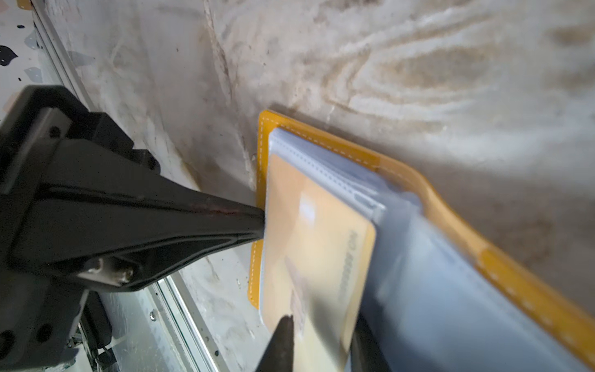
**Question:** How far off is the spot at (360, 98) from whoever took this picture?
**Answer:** Somewhere near 8.8 centimeters.

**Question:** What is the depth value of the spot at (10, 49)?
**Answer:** Maybe 44.4 centimeters.

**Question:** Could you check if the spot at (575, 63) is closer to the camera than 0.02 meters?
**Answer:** no

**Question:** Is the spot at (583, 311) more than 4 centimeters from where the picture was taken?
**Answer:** yes

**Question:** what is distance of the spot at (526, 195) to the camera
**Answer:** It's about 6.2 centimeters away.

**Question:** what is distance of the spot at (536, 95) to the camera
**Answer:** 5.6 centimeters, roughly.

